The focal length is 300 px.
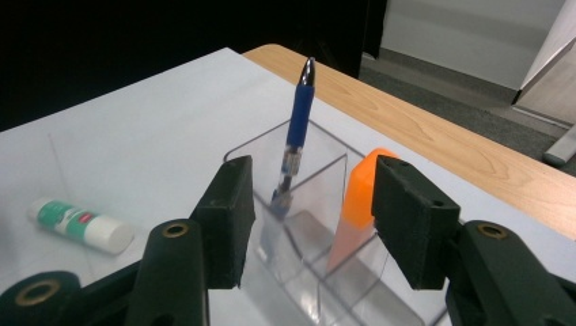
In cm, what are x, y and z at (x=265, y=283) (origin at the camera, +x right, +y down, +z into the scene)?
(-1.6, 8.9, 21.7)

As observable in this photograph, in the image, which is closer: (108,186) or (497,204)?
(497,204)

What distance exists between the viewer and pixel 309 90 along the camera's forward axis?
0.175 m

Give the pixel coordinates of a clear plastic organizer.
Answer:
(306,224)

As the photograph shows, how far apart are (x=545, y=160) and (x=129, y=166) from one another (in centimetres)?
139.1

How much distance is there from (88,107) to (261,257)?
0.354 metres

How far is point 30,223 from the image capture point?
10.85 inches

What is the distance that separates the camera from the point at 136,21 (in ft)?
2.549

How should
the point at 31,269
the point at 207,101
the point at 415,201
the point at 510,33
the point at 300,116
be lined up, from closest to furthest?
the point at 415,201, the point at 300,116, the point at 31,269, the point at 207,101, the point at 510,33

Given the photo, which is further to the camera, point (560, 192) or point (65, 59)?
point (65, 59)

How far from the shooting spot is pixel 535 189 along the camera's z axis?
0.281 metres

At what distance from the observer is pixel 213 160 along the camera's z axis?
31.8cm

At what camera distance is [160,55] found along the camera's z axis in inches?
34.29

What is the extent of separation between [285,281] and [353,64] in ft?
4.194

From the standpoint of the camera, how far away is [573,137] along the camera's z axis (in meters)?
1.118

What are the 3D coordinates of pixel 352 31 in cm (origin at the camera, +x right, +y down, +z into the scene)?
(27.6, -55.4, 124.8)

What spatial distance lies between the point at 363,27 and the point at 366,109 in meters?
0.961

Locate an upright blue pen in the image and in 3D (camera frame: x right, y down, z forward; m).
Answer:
(295, 133), at (0.005, -0.018, 0.185)

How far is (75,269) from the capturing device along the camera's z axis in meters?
0.238
